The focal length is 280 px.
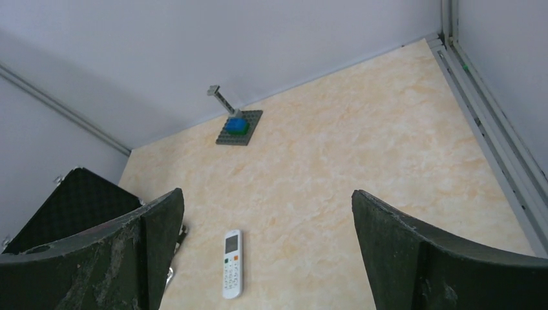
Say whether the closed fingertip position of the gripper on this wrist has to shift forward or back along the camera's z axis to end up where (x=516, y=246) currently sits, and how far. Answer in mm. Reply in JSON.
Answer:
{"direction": "forward", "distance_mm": 258}

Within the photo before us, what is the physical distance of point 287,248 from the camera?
579 mm

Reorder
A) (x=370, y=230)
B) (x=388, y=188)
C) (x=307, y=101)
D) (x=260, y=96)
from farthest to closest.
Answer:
(x=260, y=96), (x=307, y=101), (x=388, y=188), (x=370, y=230)

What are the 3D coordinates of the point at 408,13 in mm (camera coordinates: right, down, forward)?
(335, -358, 691)

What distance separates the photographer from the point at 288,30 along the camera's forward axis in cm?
73.8

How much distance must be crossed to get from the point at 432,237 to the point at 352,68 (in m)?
0.770

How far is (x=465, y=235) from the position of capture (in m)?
0.444

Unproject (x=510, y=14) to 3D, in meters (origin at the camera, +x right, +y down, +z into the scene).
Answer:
(0.358, -0.215, 0.418)

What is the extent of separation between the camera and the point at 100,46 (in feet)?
2.614

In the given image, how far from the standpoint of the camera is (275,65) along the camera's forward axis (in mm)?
825

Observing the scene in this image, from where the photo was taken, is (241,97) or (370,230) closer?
(370,230)

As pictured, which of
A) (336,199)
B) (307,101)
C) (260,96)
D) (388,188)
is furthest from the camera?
(260,96)

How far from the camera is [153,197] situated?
899 mm

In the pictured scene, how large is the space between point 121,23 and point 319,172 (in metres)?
0.651

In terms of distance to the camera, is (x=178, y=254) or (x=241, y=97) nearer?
(x=178, y=254)

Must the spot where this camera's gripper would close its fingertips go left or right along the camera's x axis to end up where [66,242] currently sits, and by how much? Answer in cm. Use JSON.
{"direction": "left", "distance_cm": 5.6}

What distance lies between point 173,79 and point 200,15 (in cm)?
24.0

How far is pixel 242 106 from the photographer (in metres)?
0.953

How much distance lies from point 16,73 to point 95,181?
471mm

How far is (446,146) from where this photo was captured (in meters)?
0.537

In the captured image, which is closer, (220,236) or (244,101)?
(220,236)

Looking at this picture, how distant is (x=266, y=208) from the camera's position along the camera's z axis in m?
0.662

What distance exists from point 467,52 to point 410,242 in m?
0.739

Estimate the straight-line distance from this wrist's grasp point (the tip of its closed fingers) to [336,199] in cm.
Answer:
46.4

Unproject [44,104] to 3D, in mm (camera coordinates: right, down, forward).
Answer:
(-784, -177, 941)

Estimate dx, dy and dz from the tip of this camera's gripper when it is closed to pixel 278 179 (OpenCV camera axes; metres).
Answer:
(0.016, 0.035, 0.544)

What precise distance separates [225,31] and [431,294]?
0.790 metres
